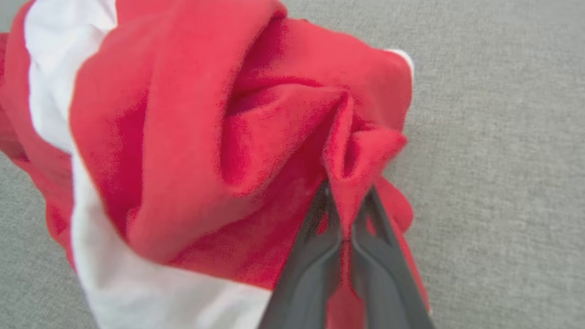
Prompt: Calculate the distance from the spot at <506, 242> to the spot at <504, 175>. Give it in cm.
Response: They're about 3 cm apart.

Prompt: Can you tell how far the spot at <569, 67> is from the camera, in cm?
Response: 17 cm.

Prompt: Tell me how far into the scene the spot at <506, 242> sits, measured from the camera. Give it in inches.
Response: The spot at <506, 242> sits about 5 in away.

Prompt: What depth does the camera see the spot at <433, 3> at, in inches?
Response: Roughly 10 in from the viewpoint.

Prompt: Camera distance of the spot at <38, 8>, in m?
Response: Looks like 0.15 m.

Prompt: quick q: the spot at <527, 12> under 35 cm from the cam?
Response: yes

